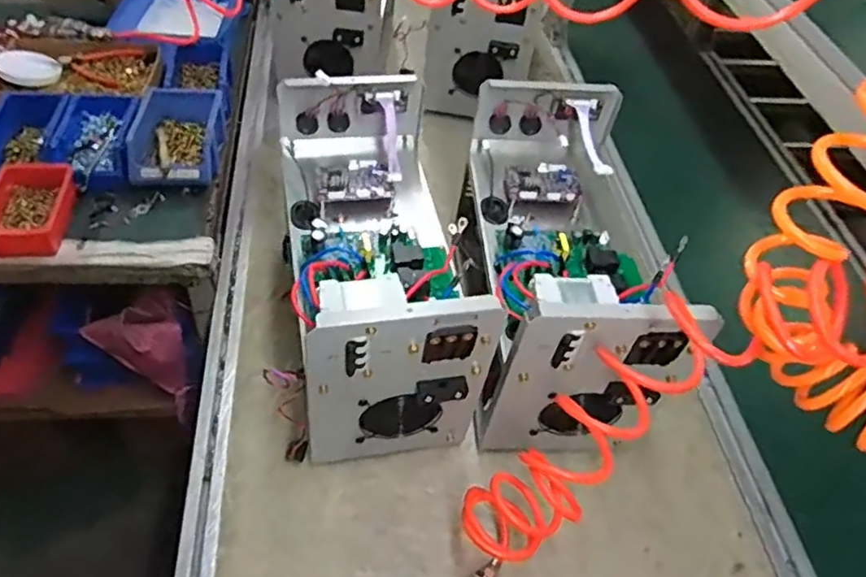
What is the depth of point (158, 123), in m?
0.974
